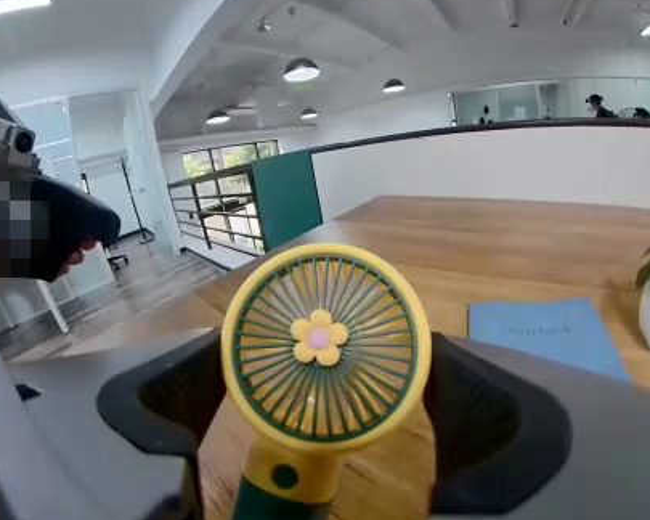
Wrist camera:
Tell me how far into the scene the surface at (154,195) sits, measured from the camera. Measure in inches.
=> 114 inches
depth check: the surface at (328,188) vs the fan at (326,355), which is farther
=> the surface at (328,188)
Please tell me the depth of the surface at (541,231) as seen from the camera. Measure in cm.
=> 41 centimetres
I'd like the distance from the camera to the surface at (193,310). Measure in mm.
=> 388 millimetres
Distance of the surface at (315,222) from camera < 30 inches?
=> nope
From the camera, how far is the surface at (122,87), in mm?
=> 2093 millimetres
